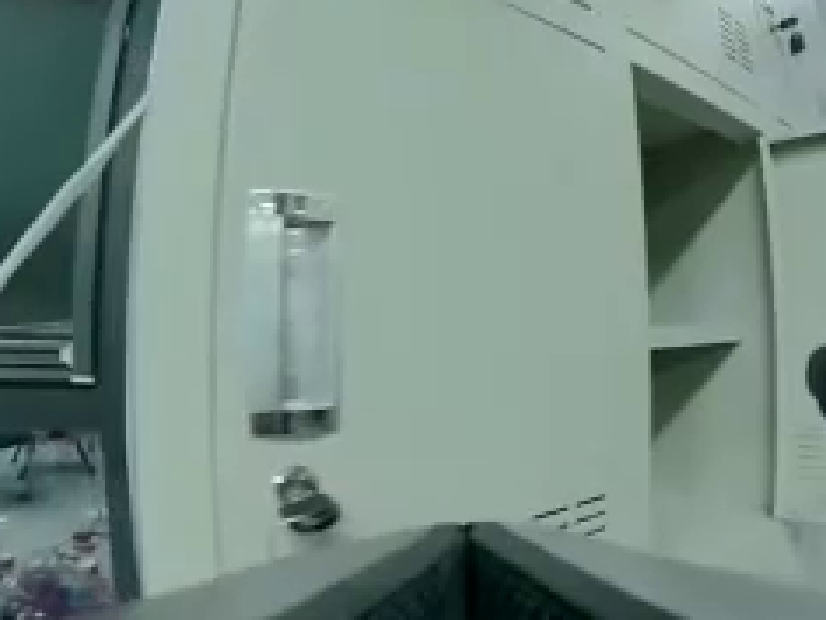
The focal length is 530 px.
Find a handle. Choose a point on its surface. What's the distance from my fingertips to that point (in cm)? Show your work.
Where the fingertips would meet: pixel (485, 492), depth ≈ 11.0 cm
Handle: pixel (295, 310), depth ≈ 22.8 cm
Forward = object depth − fingertip depth = 22.8 − 11.0 = 11.8 cm
Right of the fingertips ≈ -7.6 cm
Down from the fingertips ≈ -2.7 cm
Straight-line distance = √(forward² + right² + down²) = √(11.8² + (-7.6)² + (-2.7)²) = 14.3 cm
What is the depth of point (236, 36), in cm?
22.5
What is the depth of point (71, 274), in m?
0.741
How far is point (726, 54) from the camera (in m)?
0.501
